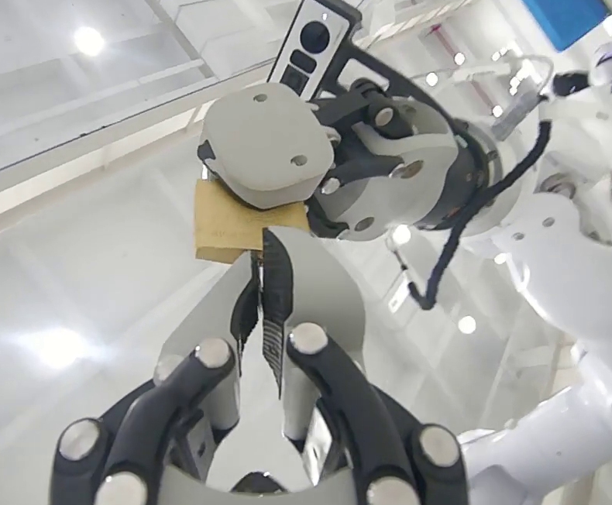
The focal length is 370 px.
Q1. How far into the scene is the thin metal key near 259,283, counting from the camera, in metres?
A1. 0.111m.

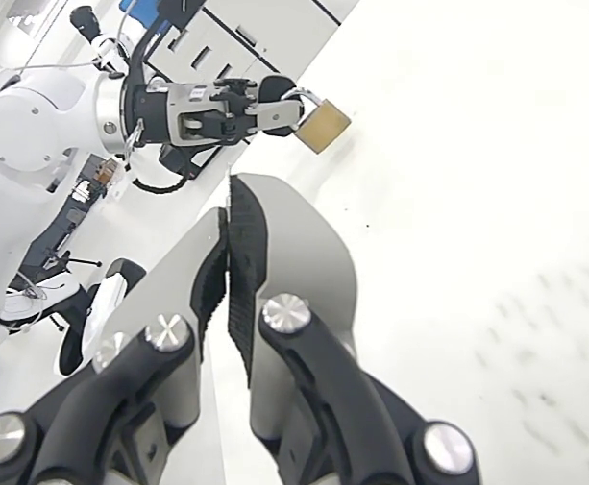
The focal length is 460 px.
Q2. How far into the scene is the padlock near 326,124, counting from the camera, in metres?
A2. 0.434m.

